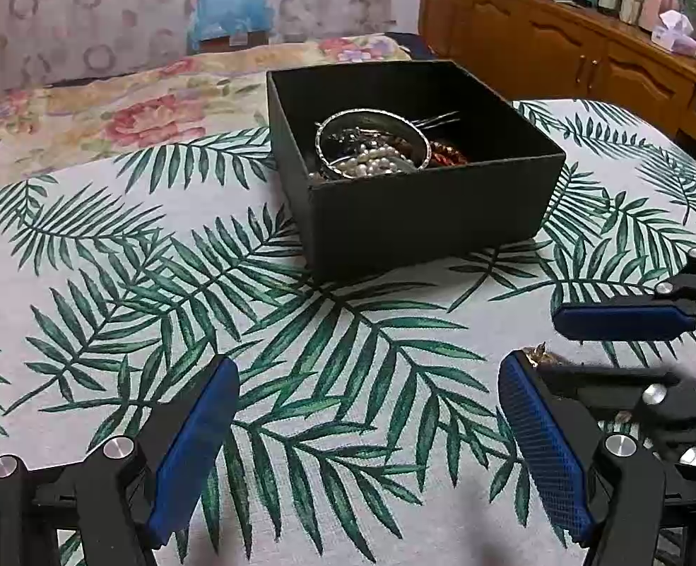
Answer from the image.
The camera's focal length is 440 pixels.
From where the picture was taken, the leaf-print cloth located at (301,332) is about 7.3in away.
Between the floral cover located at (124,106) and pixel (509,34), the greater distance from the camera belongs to pixel (509,34).
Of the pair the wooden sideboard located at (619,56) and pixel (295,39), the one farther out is pixel (295,39).
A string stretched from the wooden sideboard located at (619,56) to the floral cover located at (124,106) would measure 58.1in.
